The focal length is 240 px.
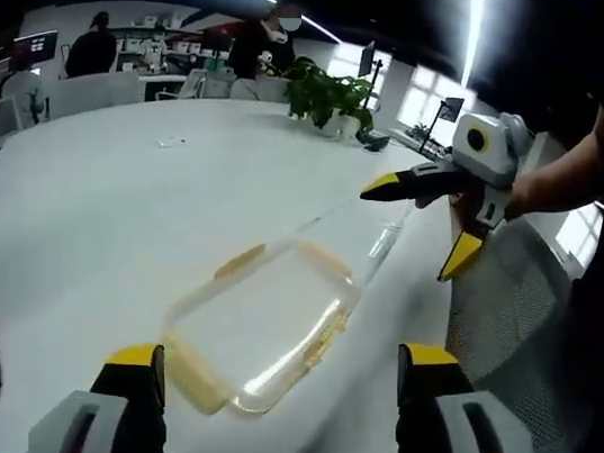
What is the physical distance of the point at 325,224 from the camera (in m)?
0.349

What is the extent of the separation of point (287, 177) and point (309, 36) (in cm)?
625.6

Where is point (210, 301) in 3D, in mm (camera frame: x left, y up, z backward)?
(78, -65, -187)

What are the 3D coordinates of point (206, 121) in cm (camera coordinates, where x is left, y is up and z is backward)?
(29.0, 32.5, -64.2)

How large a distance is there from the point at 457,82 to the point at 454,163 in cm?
571.2

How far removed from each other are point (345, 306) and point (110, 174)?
39.6 centimetres

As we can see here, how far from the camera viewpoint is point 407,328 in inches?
8.94

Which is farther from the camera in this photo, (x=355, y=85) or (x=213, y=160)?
(x=355, y=85)

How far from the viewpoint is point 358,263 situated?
0.977 feet

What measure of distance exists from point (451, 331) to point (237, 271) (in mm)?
273

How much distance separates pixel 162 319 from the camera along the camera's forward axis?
0.156 m

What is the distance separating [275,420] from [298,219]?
258mm

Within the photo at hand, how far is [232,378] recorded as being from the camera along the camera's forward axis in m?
0.140

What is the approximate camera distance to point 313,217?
355 mm

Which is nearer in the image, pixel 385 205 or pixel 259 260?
pixel 259 260

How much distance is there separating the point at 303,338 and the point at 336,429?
85 mm

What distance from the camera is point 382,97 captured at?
4.620 meters

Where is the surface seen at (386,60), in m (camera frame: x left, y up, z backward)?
(-1.956, 3.797, -4.204)

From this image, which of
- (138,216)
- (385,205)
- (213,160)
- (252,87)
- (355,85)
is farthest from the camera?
(252,87)

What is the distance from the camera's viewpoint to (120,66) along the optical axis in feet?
9.215

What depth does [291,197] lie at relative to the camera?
0.386 meters

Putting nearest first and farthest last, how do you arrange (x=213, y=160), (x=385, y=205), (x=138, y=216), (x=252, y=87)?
(x=138, y=216), (x=213, y=160), (x=385, y=205), (x=252, y=87)

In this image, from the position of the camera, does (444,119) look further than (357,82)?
Yes
